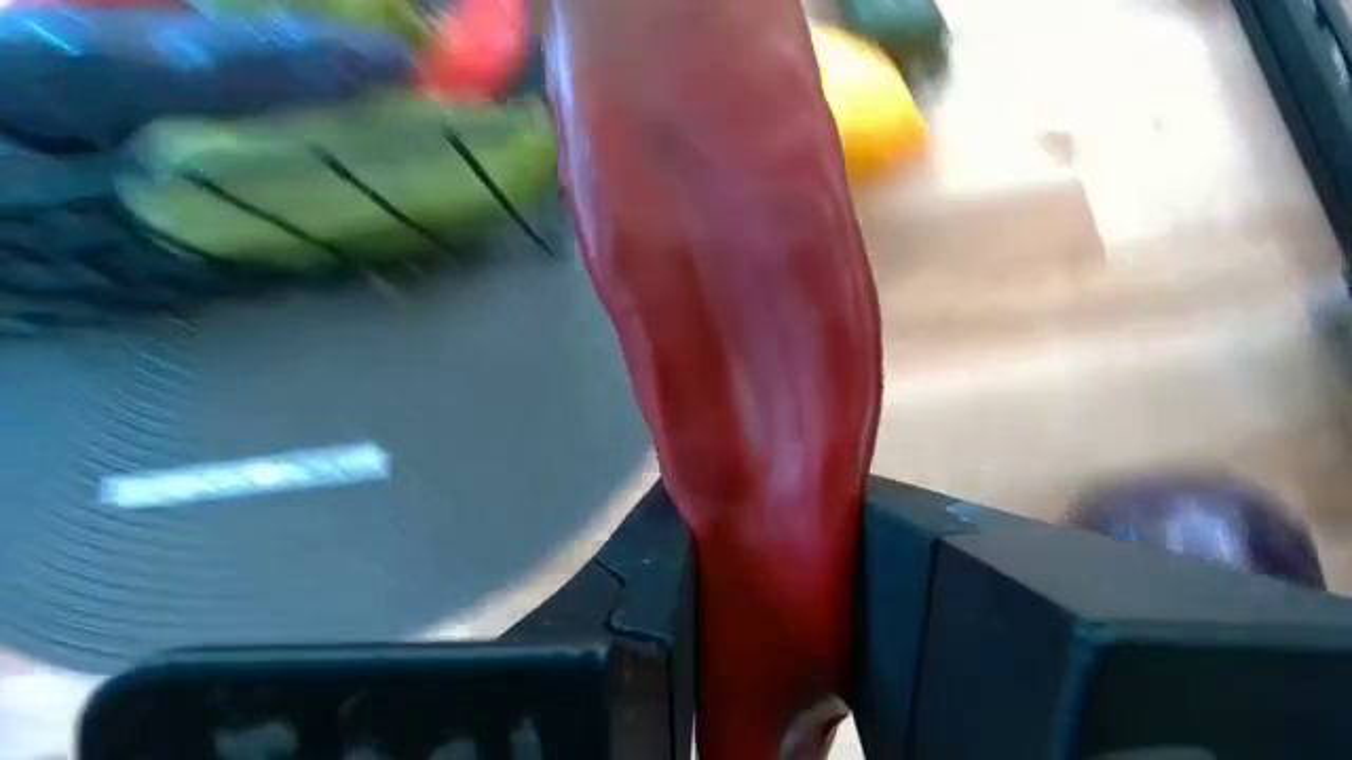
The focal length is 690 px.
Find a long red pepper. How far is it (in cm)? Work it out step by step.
Location: (727, 317)
Opposite edges: (635, 392), (879, 333)
Size in pixels = sqrt((879 - 635)^2 + (392 - 333)^2) = 251 px
Actual size ≈ 3.0 cm
Distance = focal length * actual size / size in pixels = 690 * 3.0 / 251 = 8.2 cm
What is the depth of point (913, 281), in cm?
26.5
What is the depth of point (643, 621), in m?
0.059
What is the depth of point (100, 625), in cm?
23.5
